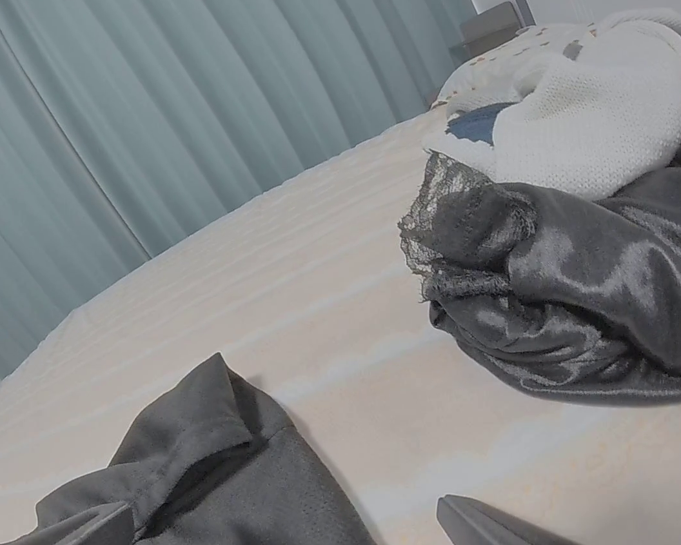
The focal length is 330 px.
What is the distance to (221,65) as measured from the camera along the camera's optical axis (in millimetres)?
1157

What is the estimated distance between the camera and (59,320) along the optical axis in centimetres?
140.8

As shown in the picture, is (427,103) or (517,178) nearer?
(517,178)

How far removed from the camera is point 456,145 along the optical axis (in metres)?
0.215

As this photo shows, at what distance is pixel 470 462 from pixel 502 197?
97mm

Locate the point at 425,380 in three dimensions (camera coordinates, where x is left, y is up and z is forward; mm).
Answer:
(-38, -45, 141)

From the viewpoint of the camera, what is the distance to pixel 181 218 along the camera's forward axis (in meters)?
1.335

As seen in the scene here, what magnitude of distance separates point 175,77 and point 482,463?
1.489 meters

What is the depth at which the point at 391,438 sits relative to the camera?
120 mm

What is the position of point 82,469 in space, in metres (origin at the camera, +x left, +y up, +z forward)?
(0.184, -0.138, 0.167)

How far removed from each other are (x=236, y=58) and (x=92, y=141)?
0.686 meters

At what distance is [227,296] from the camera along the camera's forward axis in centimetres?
34.8

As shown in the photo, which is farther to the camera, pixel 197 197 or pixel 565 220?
pixel 197 197

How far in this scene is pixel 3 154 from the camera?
3.504 ft

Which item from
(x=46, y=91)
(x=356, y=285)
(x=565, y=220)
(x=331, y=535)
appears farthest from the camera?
(x=46, y=91)

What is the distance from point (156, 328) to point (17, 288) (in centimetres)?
175.0

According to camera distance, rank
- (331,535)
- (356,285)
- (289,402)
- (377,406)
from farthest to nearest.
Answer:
1. (356,285)
2. (289,402)
3. (377,406)
4. (331,535)

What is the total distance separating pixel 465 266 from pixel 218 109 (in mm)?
1348

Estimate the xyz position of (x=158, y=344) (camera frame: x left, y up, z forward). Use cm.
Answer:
(19.6, -7.4, 32.1)

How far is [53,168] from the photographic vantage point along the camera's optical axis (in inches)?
45.39

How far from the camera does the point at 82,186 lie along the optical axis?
1.208 metres

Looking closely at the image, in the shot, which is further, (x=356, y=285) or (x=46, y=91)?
(x=46, y=91)

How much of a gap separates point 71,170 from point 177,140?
20.58 inches
